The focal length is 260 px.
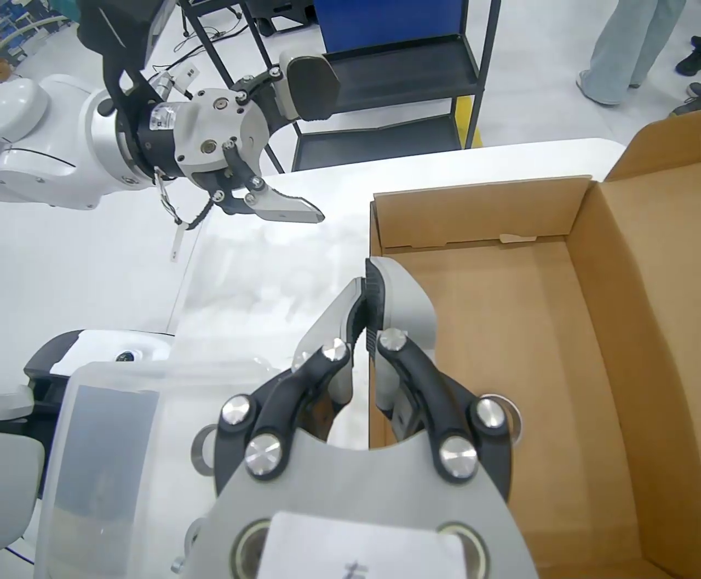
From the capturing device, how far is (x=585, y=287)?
25.7 centimetres

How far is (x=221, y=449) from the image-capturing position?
0.062 m

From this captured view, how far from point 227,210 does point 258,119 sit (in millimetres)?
77

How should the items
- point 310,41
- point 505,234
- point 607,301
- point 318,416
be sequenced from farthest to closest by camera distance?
point 310,41 > point 505,234 > point 607,301 > point 318,416

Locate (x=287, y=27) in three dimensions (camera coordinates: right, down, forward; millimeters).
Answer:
(-687, -2241, 2235)

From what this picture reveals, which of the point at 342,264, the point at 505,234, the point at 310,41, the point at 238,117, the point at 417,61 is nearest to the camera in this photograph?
the point at 238,117

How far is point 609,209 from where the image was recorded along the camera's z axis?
0.742ft

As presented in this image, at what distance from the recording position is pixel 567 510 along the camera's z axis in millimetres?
193

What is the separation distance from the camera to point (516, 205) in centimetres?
26.0

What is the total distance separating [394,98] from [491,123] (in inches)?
27.66

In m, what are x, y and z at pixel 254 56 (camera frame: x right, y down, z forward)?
(-0.959, -1.929, 2.195)

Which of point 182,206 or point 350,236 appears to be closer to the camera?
point 350,236

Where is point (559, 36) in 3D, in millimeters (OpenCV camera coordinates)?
(1258, -1535, 1570)

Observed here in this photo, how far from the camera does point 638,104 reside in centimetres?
124.0

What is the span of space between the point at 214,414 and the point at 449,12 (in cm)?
147.9

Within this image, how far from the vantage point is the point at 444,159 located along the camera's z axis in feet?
1.203

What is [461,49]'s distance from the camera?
3.171ft

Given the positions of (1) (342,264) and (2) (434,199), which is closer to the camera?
(2) (434,199)

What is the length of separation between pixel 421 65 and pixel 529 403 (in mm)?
1163

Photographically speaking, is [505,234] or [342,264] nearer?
[505,234]

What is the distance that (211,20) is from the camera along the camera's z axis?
8.701 feet

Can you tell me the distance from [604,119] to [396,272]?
70.83 inches

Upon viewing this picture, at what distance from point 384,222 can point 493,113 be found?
1475mm
